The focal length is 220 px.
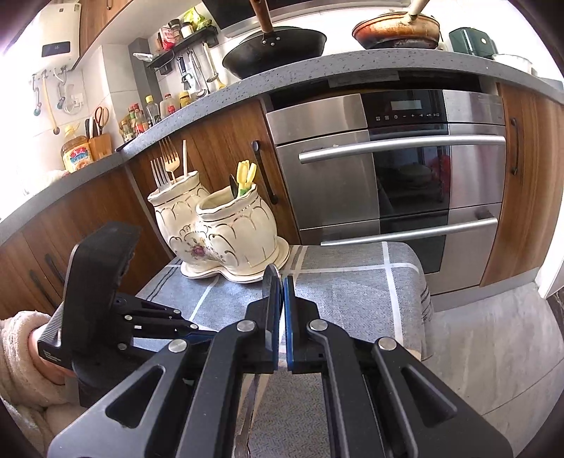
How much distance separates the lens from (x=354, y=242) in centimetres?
46.4

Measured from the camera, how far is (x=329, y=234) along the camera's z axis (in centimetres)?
52.7

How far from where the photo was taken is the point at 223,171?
1.633 ft

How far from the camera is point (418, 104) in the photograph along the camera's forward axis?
12.48 inches

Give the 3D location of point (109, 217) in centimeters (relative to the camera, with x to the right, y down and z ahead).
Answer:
(-48.8, -3.8, 48.3)

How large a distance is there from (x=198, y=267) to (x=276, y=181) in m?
0.270

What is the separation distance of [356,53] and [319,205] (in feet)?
1.134

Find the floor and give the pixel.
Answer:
(494, 335)

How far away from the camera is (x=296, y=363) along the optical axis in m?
0.066

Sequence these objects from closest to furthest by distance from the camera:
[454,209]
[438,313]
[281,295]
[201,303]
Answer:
[281,295]
[201,303]
[454,209]
[438,313]

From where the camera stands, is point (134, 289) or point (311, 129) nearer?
point (311, 129)

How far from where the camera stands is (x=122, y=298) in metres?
0.156

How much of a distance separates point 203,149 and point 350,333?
488 mm

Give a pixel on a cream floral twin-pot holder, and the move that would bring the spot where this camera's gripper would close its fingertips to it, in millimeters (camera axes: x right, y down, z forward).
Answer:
[226, 233], offset (-60, -35, 105)

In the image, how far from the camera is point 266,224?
0.837 feet

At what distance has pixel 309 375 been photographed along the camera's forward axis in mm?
155

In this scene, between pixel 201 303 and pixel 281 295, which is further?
pixel 201 303

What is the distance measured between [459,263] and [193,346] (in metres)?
0.700

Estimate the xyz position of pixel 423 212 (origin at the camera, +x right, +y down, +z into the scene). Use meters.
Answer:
(0.347, -0.046, 0.437)
